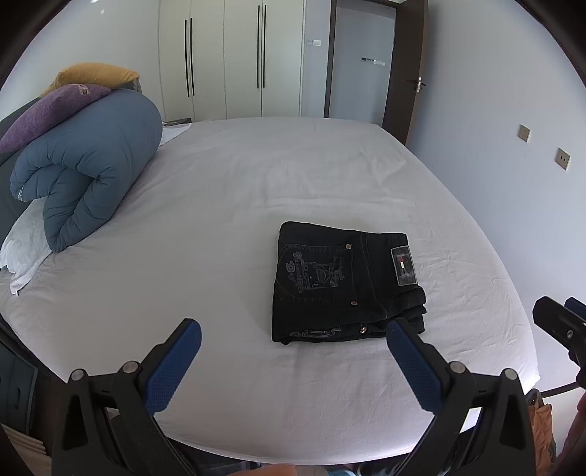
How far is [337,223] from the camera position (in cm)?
53.2

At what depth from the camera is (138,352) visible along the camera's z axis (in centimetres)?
30.1

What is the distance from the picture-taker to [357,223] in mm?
529

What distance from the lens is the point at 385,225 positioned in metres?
0.523

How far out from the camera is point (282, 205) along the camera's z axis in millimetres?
589

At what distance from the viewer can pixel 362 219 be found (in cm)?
54.0

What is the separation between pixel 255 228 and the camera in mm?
528

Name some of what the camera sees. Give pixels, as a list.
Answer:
- bed (227, 205)

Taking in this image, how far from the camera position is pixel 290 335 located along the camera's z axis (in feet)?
1.030
